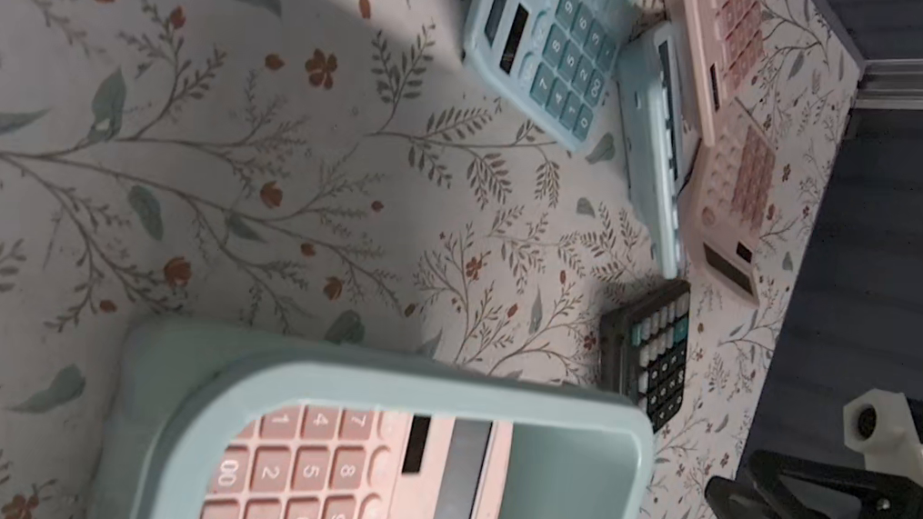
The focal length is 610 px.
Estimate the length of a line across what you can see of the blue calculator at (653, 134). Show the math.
Physical span ≈ 15.0 cm
Edge pixels: (645, 32), (665, 277)
Span in the image = √((665 − 645)² + (277 − 32)²) = 246 px
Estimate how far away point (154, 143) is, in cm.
25.1
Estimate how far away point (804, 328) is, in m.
0.745
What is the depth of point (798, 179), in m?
0.626
